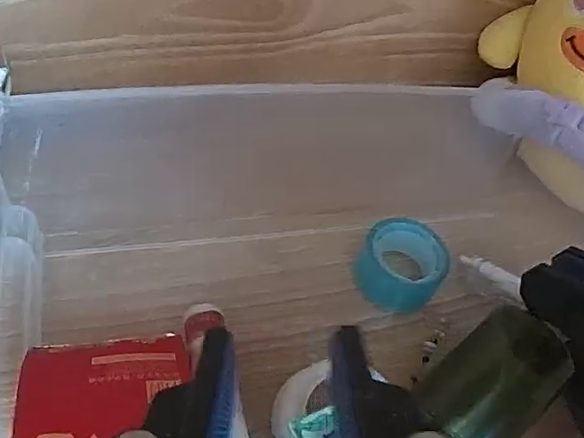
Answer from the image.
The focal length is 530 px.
Picture a shutter sliding up over the image from the bottom. Which gets covered first: the dark green bottle located at x=494, y=387 or the blue tape roll? Answer in JSON.

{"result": "the dark green bottle"}

Suppose a fan blew on the blue tape roll from the side that faces away from the centre of the picture. Which way would it get pushed, right or left? Answer in JSON.

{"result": "left"}

If this photo were flipped left to right, would the blue tape roll appear to the left or right of the dark green bottle located at x=494, y=387? Answer in JSON.

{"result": "right"}

To centre the dark green bottle located at x=494, y=387 in the frame, would a right or left pan of the camera help? Answer in JSON.

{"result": "right"}

Reading the picture as a north-up map, is the blue tape roll further south than the dark green bottle located at x=494, y=387? Answer in JSON.

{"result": "no"}

